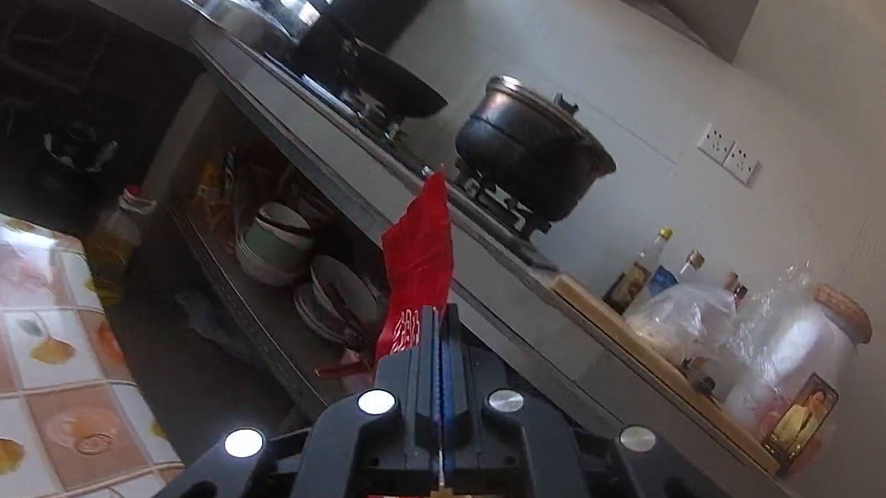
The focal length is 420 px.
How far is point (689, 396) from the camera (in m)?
0.42
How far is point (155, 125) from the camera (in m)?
1.03
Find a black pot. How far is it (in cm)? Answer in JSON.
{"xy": [524, 142], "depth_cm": 69.3}
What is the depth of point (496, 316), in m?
0.52
